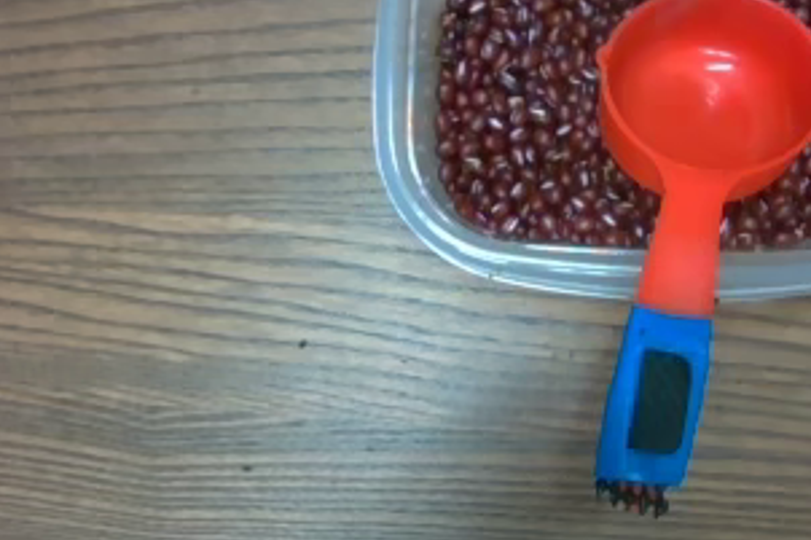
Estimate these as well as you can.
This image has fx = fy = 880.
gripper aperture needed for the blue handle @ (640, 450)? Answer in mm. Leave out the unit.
23
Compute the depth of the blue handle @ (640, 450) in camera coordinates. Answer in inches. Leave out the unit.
8.6
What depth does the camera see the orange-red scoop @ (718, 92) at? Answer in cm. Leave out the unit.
27.1
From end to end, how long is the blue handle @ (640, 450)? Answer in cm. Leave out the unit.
4.3
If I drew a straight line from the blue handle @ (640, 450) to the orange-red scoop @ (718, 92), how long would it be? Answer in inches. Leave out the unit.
4.9
